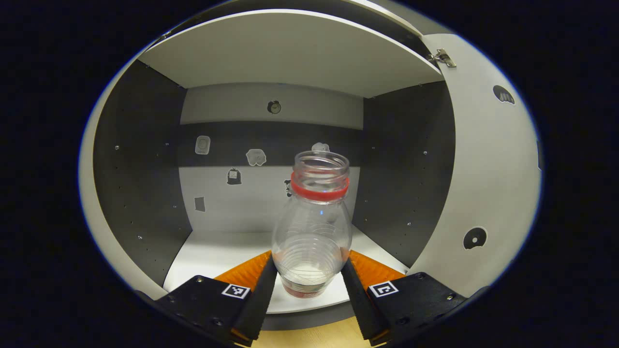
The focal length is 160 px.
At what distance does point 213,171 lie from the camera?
1.082ft

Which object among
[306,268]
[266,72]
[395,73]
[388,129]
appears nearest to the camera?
[306,268]

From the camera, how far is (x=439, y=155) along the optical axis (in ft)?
0.64

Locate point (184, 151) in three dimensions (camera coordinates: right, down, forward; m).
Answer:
(-0.316, -0.069, 0.291)

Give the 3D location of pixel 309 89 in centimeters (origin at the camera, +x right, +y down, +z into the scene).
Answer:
(-0.1, -26.3, 35.5)

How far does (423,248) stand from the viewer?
206mm

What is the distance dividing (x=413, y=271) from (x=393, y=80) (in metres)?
0.46

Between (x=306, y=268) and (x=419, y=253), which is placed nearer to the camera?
(x=306, y=268)

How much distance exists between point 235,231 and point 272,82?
0.47 m

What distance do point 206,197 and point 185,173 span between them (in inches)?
3.63

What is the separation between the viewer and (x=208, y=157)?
319 mm

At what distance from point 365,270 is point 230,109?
0.41 metres

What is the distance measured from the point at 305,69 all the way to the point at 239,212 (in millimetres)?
426

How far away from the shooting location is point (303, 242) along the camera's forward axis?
0.288ft

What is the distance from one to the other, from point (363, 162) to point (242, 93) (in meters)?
0.40

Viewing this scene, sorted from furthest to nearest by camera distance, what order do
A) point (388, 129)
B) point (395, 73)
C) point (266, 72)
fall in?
point (388, 129)
point (266, 72)
point (395, 73)

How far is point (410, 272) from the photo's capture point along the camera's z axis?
0.674 feet

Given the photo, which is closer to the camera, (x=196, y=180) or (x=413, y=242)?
(x=413, y=242)

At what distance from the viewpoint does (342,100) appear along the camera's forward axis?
1.277 feet

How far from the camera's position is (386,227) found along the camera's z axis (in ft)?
1.07

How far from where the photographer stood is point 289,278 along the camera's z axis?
0.10 m

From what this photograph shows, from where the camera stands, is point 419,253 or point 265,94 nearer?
point 419,253

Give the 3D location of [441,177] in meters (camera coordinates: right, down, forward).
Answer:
(0.226, 0.003, 0.193)
